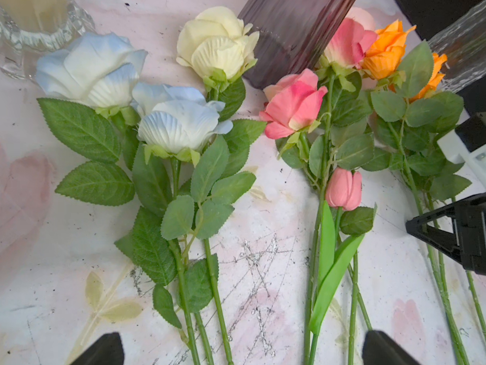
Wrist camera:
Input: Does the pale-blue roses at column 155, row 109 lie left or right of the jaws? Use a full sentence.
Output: The lateral correction needed for the pale-blue roses at column 155, row 109 is to the left.
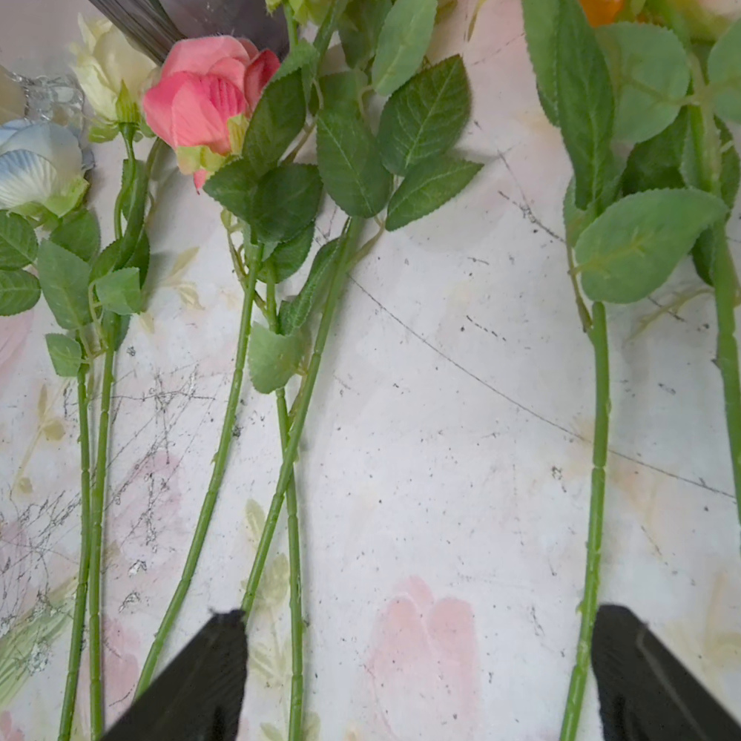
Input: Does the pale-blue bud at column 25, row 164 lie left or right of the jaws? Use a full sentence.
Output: The lateral correction needed for the pale-blue bud at column 25, row 164 is to the left.
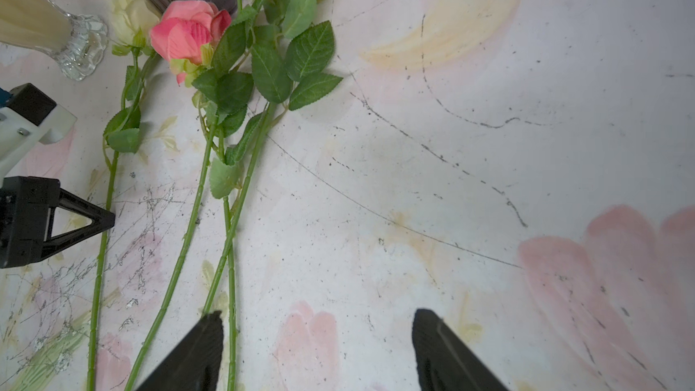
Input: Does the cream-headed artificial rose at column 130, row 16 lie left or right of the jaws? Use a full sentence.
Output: The lateral correction needed for the cream-headed artificial rose at column 130, row 16 is to the left.
